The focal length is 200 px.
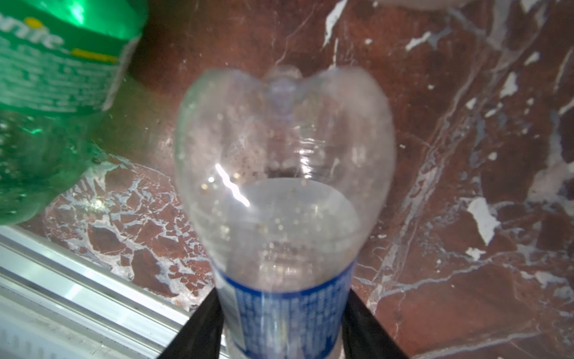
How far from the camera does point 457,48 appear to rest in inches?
3.42

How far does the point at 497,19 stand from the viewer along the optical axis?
0.083 m

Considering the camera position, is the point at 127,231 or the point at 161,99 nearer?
the point at 161,99

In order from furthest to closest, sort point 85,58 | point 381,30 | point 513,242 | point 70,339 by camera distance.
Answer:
1. point 70,339
2. point 513,242
3. point 381,30
4. point 85,58

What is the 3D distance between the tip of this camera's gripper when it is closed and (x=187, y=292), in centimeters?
8.3

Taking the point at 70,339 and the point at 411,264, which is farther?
the point at 70,339

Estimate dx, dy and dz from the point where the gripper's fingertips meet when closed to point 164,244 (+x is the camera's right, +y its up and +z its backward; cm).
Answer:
(-7.4, 1.2, -3.8)

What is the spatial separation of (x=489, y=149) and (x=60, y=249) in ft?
0.871

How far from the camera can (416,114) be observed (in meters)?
0.096

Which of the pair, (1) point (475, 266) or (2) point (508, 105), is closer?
(2) point (508, 105)

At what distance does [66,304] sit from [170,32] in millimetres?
204

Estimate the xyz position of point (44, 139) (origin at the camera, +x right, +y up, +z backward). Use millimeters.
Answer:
(-85, 14, -73)

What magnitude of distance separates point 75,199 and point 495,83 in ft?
0.769

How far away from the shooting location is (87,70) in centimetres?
6.3

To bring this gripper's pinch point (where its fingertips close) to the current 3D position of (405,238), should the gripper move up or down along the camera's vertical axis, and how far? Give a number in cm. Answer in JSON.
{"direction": "up", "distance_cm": 2.0}

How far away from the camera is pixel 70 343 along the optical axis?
6.41 inches

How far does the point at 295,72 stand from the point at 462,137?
8.5 cm

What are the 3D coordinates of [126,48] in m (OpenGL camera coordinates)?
(-0.054, 0.044, -0.071)

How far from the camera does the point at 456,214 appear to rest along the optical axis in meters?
0.107

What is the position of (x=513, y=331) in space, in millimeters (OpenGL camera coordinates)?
(145, -87, -125)

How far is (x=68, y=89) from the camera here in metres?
0.062

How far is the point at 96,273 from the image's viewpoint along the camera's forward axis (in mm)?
144

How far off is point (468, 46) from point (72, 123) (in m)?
0.161

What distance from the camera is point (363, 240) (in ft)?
0.381

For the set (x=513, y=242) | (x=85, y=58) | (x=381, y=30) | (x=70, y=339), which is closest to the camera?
(x=85, y=58)

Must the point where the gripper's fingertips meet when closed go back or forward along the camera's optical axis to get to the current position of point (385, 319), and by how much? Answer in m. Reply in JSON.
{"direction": "forward", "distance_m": 0.037}

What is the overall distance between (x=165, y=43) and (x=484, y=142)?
0.159m
